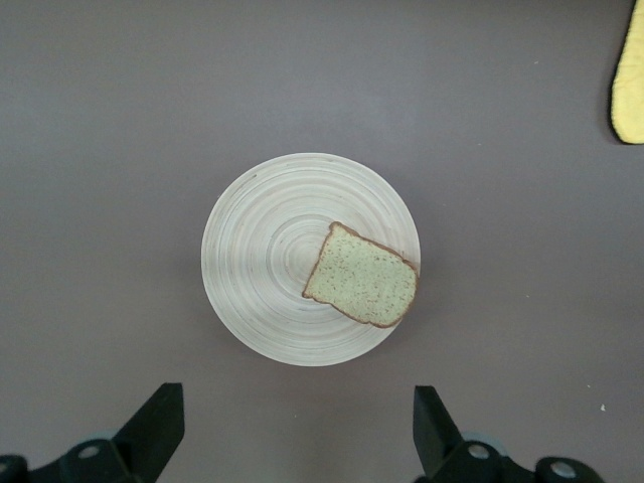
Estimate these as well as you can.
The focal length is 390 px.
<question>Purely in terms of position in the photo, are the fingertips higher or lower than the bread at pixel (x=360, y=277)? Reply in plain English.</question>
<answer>In the photo, the fingertips appear lower than the bread at pixel (x=360, y=277).</answer>
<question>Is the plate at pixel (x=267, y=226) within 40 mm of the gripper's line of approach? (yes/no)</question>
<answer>No</answer>
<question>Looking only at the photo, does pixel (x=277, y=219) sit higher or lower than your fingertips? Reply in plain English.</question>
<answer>Pixel (x=277, y=219) is higher in the photo.</answer>
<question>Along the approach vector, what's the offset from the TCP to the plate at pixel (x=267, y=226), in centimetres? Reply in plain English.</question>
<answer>Along where the gripper points, the separation between its tips and the plate at pixel (x=267, y=226) is 38.6 cm.</answer>
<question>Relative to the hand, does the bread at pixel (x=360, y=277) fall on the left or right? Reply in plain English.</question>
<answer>For alignment with the bread at pixel (x=360, y=277), the direction of travel is right.</answer>
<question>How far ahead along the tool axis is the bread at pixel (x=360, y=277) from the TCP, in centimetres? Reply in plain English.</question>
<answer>Only counting the approach direction, the bread at pixel (x=360, y=277) is forward of the fingertip plane by 36.6 cm.</answer>
